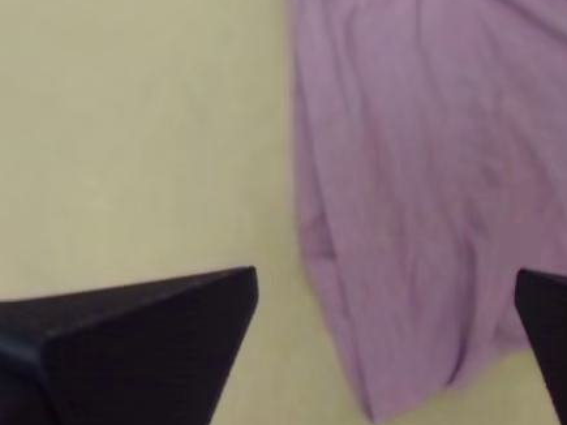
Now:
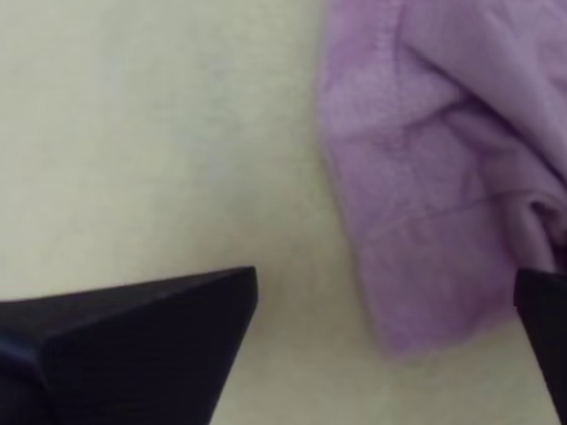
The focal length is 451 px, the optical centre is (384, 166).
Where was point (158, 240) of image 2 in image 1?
[175, 194]
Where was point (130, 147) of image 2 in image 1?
[159, 149]
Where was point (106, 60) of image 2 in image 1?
[142, 105]
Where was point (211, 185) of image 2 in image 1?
[202, 164]
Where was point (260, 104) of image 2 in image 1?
[225, 123]
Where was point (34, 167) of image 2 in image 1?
[102, 163]
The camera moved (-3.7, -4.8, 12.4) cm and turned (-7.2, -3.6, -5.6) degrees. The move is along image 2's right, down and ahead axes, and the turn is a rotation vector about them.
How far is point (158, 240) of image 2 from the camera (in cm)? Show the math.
Match in image 1: (175, 194)
Lens distortion: too large to triangulate
Estimated depth ≈ 12.3 cm
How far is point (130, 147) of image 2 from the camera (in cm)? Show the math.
Match in image 1: (159, 149)
Lens distortion: too large to triangulate
Estimated depth ≈ 12.3 cm
